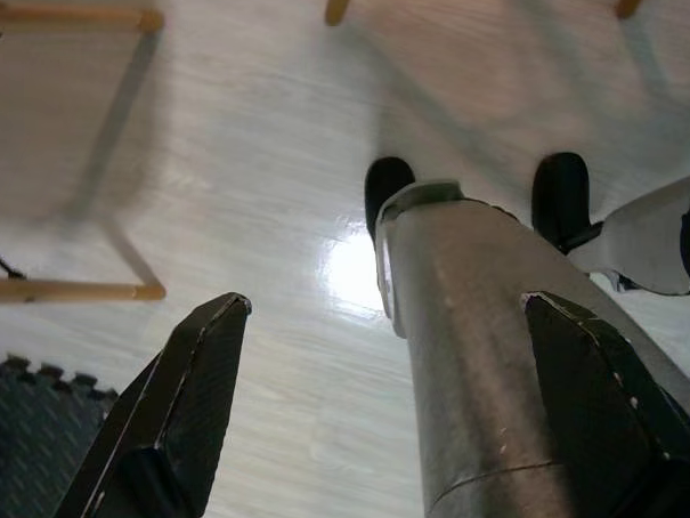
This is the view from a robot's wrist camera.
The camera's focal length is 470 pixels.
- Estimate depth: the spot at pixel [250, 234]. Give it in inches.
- The range from the camera to the spot at pixel [250, 234] is 25.3 in.
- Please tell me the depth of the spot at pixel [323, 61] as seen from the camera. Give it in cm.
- The distance between the lens and the spot at pixel [323, 61] is 58.4 cm.
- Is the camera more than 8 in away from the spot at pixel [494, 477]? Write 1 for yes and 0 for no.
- 0
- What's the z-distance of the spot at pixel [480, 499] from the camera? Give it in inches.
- Relative to the camera, the spot at pixel [480, 499] sits at a depth of 3.9 in.
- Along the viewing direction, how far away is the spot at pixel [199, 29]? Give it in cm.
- From the lens, the spot at pixel [199, 29] is about 59.0 cm away.
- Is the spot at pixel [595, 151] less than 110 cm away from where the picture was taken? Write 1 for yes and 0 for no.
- 1
